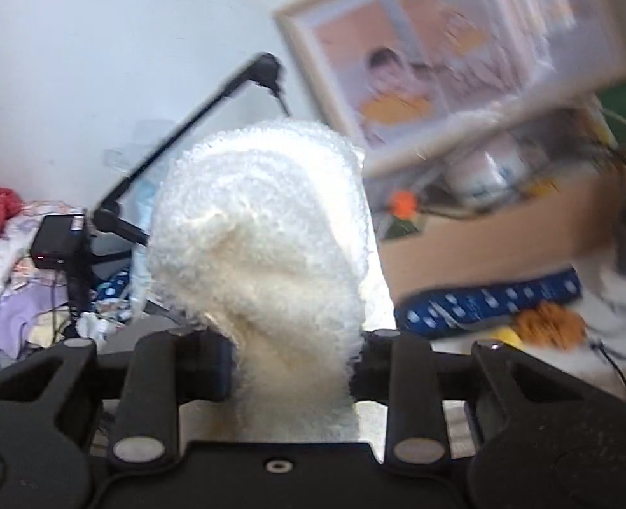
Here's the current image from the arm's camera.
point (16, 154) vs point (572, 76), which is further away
point (16, 154)
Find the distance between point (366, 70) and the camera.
0.510 m
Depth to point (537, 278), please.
0.455 m
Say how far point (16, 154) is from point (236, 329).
0.770 m
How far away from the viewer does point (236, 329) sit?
0.106 m
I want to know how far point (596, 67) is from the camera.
0.438 m
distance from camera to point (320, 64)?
0.518 m
